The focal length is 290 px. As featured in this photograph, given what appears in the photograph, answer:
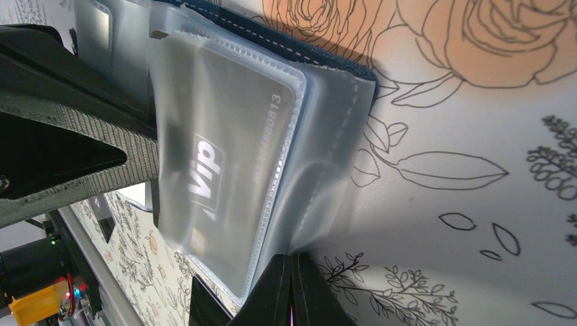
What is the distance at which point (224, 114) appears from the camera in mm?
84

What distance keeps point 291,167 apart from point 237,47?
3.4 centimetres

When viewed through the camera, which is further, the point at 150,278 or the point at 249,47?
the point at 150,278

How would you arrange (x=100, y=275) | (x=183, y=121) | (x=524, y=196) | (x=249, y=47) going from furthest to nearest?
1. (x=100, y=275)
2. (x=183, y=121)
3. (x=249, y=47)
4. (x=524, y=196)

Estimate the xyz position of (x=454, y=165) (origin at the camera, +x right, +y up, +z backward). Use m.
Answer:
(0.033, 0.000, -0.059)

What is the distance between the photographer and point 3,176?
0.105m

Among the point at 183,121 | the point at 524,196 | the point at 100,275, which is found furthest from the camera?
the point at 100,275

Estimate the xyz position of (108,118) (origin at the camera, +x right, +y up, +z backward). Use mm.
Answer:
(-61, 16, -97)

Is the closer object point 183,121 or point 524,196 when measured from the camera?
point 524,196

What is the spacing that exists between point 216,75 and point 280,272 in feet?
0.186

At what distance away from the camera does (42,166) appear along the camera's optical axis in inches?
4.65

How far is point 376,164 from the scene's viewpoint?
0.231 feet

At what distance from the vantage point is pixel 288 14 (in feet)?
0.254

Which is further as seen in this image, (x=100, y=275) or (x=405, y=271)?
(x=100, y=275)

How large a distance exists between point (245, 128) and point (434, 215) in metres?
0.052

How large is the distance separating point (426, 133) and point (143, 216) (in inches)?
7.20

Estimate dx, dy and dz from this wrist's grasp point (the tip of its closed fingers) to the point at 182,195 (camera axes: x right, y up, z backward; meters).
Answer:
(-0.043, 0.023, -0.015)

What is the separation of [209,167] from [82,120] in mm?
45

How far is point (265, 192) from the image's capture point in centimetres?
8.4

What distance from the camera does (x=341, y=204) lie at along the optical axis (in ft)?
0.263

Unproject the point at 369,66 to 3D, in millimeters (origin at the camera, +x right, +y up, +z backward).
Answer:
(18, 22, -66)

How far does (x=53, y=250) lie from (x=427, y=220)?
1.503 feet

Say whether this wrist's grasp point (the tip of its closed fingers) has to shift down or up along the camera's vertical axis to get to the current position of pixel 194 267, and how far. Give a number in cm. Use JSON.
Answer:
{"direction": "down", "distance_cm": 2.0}

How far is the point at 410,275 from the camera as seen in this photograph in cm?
7.1

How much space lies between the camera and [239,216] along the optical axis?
3.73 inches

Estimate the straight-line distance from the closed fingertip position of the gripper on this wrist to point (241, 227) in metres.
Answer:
0.022

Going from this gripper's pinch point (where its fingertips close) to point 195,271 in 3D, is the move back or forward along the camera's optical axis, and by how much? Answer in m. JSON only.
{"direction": "forward", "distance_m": 0.059}
